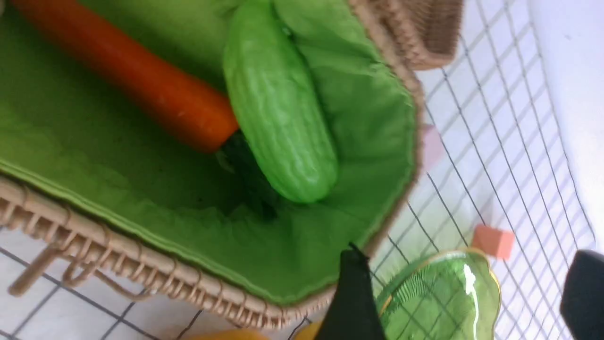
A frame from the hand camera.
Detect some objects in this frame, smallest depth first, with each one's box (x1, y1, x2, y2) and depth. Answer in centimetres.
wicker basket: [0, 0, 424, 329]; 15.5 cm
green cucumber: [223, 0, 338, 203]; 23.3 cm
wicker basket: [376, 0, 463, 70]; 24.2 cm
orange carrot: [12, 0, 239, 153]; 25.0 cm
pink block: [421, 124, 445, 173]; 44.7 cm
orange cube: [472, 224, 515, 260]; 51.8 cm
green plate: [377, 248, 501, 340]; 54.9 cm

